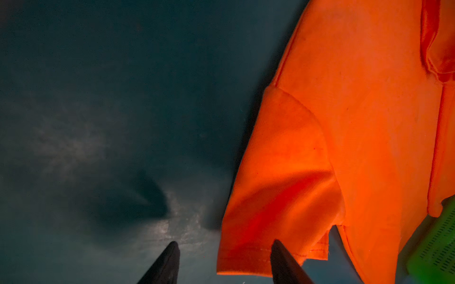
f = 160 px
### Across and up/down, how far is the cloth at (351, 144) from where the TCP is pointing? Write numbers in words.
right by fourteen centimetres and up by two centimetres

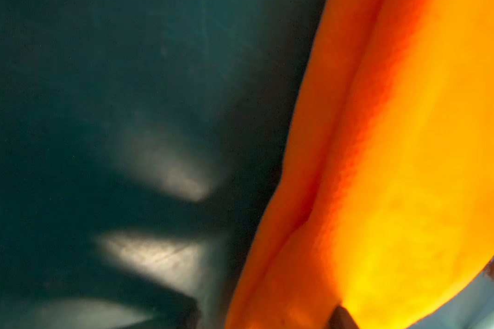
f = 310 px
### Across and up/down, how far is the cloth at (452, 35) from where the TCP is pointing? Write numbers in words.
right by four centimetres and up by seven centimetres

